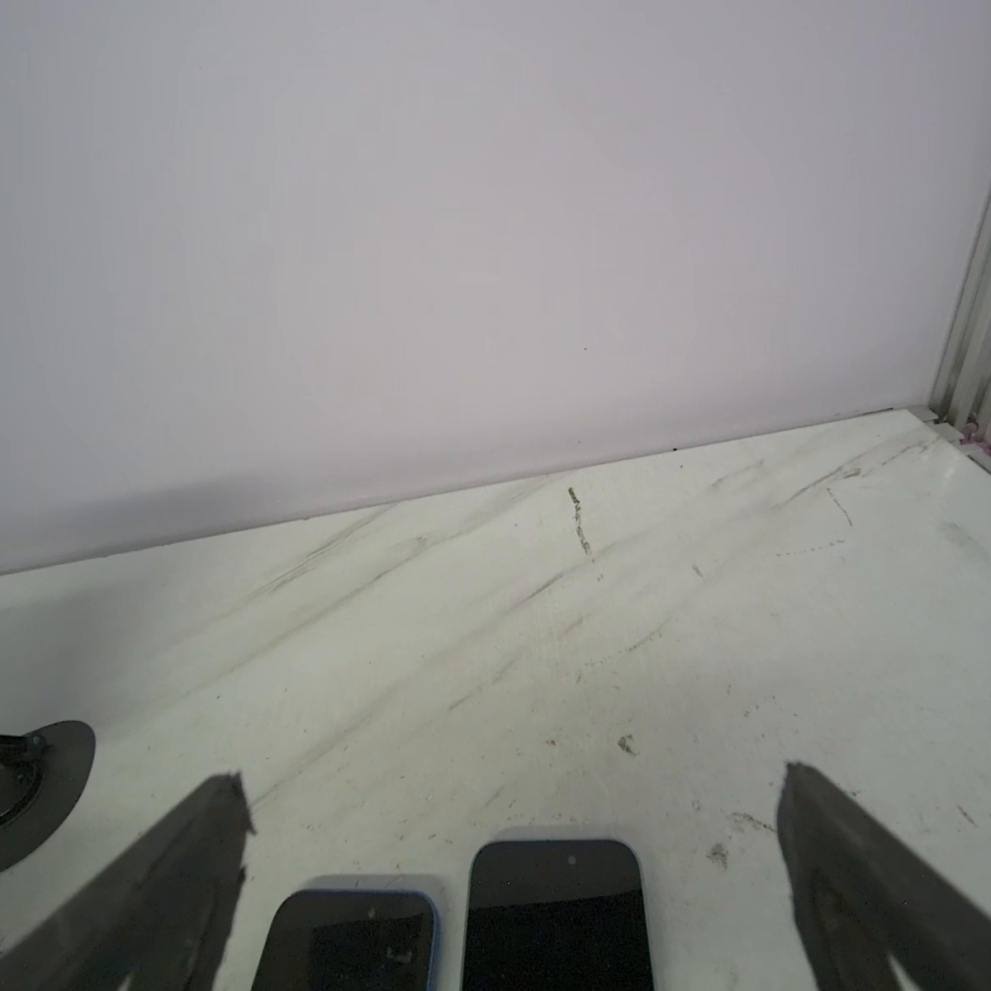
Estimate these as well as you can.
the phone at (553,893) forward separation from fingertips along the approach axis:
6.7 cm
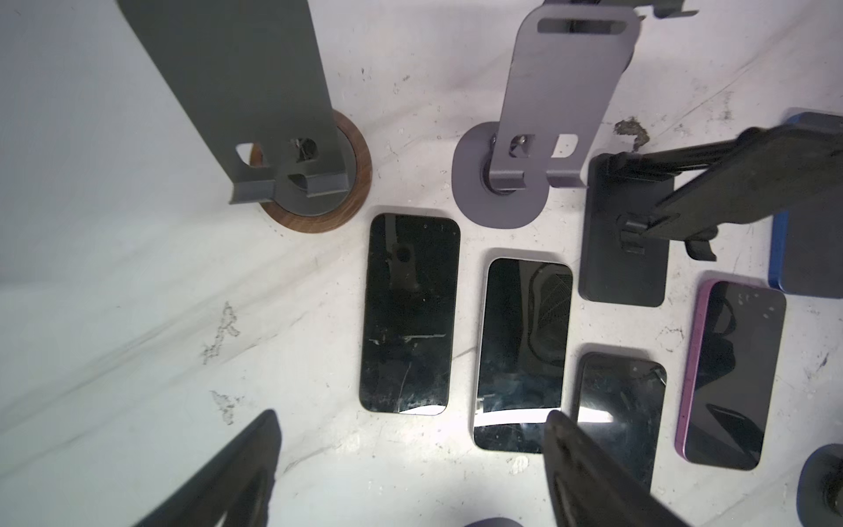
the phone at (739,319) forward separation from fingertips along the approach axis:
13.8 cm
